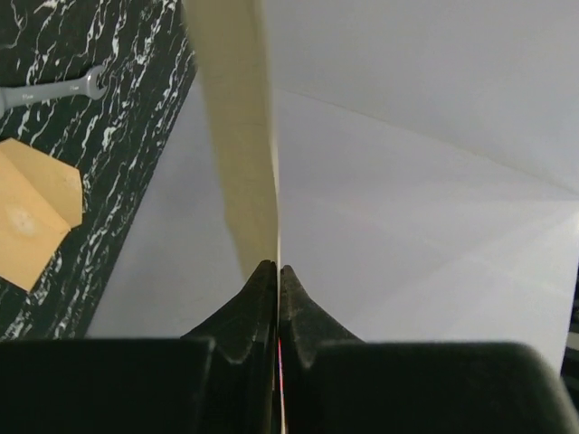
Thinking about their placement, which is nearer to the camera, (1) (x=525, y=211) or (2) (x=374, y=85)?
(2) (x=374, y=85)

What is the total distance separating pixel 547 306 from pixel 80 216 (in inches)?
37.80

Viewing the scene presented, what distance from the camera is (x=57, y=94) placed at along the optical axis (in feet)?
1.537

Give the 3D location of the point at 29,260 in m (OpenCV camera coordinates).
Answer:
(-0.366, 0.062, 0.537)

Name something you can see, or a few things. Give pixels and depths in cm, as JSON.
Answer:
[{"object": "small wrench", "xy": [41, 90], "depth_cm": 44.0}]

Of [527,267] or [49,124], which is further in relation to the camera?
[527,267]

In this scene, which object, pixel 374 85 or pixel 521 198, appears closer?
pixel 374 85

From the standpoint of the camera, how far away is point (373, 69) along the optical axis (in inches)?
29.65

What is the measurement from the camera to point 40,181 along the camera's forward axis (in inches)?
19.10

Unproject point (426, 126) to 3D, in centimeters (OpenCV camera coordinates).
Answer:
(30.9, -20.5, 88.9)

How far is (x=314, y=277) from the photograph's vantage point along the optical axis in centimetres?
87.4

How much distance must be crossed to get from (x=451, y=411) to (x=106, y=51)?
2.071 ft

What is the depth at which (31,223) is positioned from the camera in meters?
0.514

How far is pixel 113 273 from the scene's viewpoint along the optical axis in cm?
83.9

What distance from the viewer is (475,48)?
617 millimetres

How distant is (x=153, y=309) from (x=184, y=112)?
457 millimetres

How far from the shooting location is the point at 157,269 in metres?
0.862

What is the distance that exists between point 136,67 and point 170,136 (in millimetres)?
280
